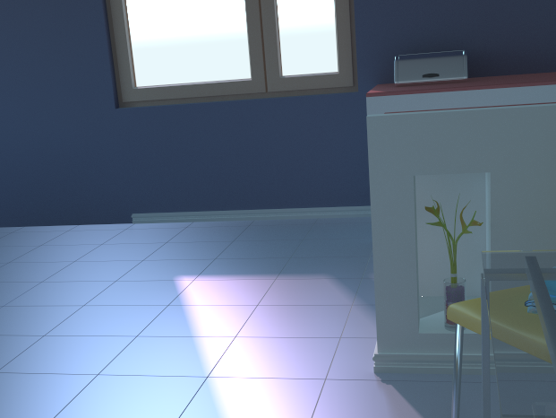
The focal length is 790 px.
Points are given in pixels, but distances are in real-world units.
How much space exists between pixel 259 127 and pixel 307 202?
0.52m

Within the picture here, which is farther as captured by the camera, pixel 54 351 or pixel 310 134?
pixel 310 134

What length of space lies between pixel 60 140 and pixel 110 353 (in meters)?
2.46

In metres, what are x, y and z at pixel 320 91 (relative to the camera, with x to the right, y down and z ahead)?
(0.24, -0.67, 4.62)

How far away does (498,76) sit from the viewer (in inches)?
169

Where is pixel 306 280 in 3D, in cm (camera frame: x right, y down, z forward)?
(13, 32, 351)

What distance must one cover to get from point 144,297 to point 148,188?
1559 mm

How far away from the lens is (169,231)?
15.3 feet

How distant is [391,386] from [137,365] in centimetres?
88

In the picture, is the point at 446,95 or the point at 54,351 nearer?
the point at 54,351

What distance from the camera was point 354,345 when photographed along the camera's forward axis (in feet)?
8.93

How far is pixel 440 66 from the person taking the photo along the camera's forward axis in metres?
4.11

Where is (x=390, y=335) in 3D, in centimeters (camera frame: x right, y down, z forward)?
(35, 39, 247)

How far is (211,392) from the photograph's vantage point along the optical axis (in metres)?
2.44

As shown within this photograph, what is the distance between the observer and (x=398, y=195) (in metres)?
2.37

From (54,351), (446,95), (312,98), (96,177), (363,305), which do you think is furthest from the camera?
(96,177)

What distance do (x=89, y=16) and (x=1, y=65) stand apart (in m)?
0.67

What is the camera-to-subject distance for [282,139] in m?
4.66

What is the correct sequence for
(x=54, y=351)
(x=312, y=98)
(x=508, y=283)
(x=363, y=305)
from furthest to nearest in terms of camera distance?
(x=312, y=98), (x=363, y=305), (x=54, y=351), (x=508, y=283)

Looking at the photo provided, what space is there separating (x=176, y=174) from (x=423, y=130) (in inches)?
108

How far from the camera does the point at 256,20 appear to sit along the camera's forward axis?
4586mm

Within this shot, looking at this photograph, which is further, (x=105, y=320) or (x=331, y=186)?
(x=331, y=186)

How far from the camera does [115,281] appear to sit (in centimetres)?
373
